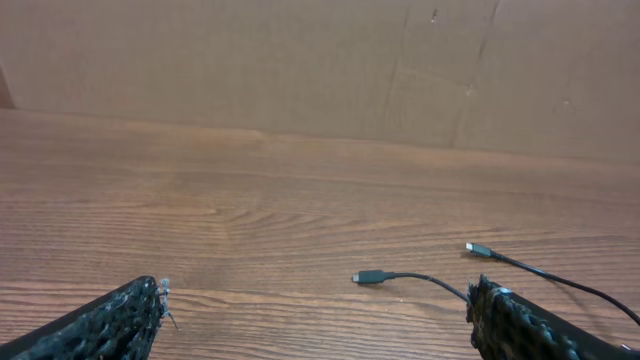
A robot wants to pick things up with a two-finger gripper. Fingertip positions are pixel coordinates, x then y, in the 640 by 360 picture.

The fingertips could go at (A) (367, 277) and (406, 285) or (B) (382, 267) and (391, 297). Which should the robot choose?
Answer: B

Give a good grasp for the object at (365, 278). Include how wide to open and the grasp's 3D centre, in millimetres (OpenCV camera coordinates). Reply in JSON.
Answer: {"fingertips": [[372, 259], [393, 305]], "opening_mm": 58, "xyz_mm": [60, 99, 320]}

